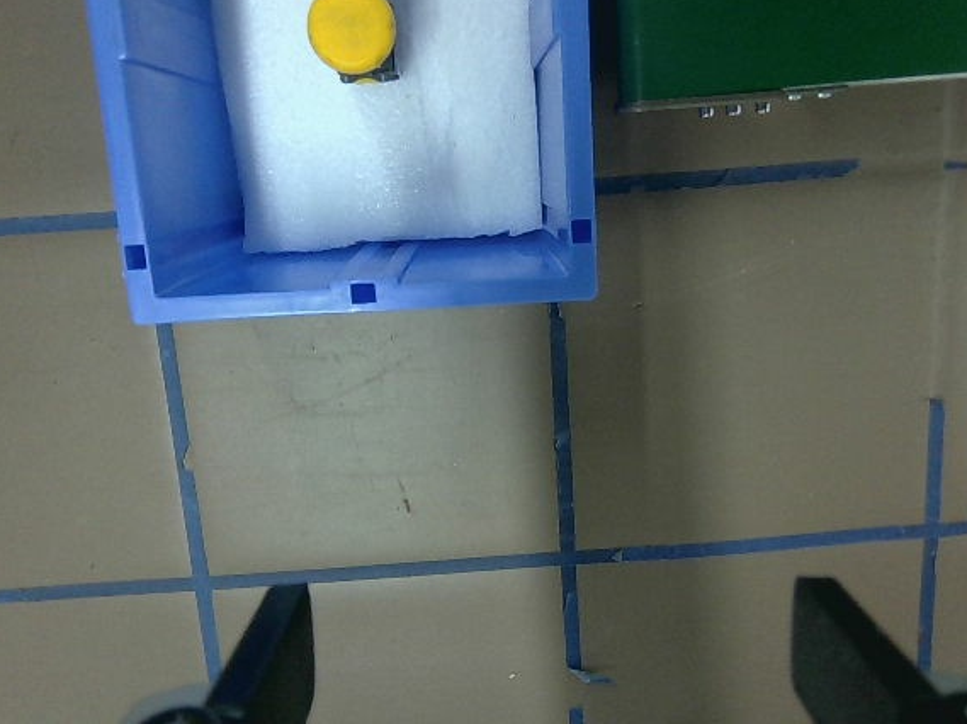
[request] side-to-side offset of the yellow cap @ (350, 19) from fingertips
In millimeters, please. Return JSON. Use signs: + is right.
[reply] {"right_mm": -73}
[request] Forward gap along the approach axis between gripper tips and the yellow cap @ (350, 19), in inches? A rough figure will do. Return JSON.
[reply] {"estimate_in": 8}
